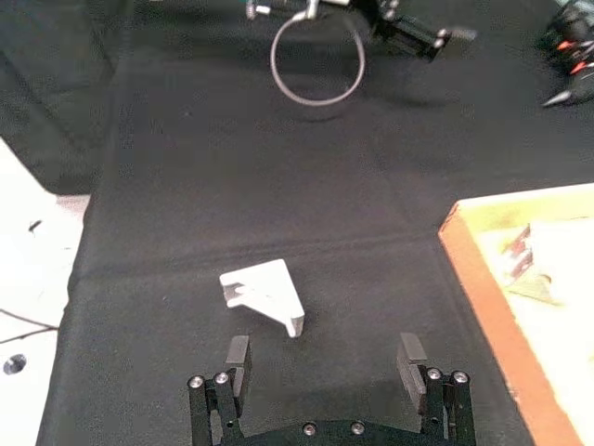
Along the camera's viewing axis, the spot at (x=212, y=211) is 28.7cm out.
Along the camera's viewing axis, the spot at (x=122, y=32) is 41.6cm out.
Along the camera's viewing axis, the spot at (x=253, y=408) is 21.0cm out.
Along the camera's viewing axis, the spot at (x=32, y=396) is 64.7cm out.
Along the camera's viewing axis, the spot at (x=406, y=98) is 37.6cm out.
